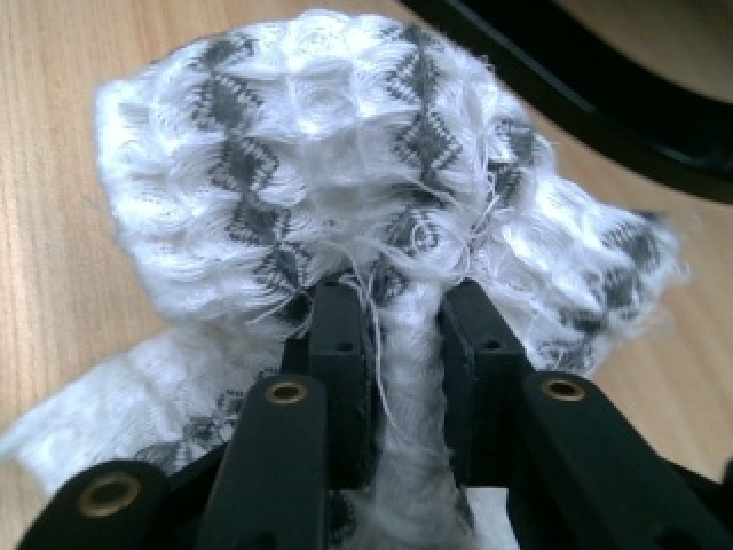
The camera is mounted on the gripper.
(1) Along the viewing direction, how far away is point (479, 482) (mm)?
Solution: 78 millimeters
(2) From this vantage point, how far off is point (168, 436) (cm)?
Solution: 8.7 centimeters
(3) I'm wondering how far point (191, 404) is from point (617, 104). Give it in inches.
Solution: 6.9 inches
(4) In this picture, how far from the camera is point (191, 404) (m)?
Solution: 0.091 meters
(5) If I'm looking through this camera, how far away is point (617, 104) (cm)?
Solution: 18.2 centimeters
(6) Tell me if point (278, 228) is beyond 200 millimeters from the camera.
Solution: no
